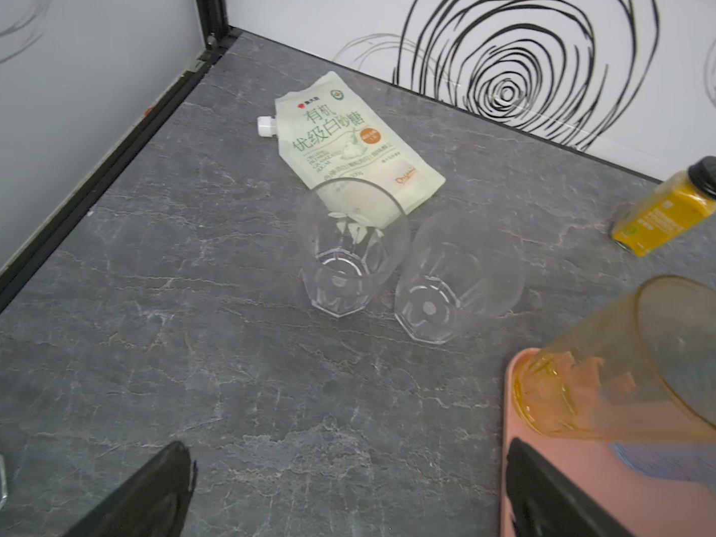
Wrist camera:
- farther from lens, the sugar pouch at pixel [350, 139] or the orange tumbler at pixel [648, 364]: the sugar pouch
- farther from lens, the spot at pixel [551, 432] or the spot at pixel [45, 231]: the spot at pixel [45, 231]
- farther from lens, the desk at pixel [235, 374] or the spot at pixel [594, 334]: the desk at pixel [235, 374]
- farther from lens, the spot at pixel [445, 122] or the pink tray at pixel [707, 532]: the spot at pixel [445, 122]
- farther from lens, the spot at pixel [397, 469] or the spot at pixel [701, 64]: the spot at pixel [701, 64]
